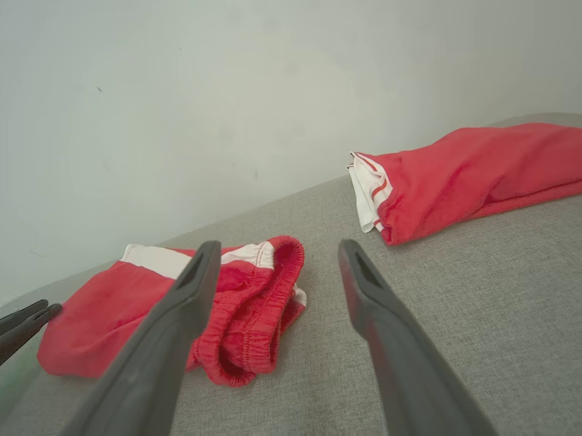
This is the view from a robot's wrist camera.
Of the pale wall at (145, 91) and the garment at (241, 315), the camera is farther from the pale wall.
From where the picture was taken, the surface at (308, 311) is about 0.22 meters away.
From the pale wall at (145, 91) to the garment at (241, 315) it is 0.44 meters.
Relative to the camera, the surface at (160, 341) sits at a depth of 0.07 meters.
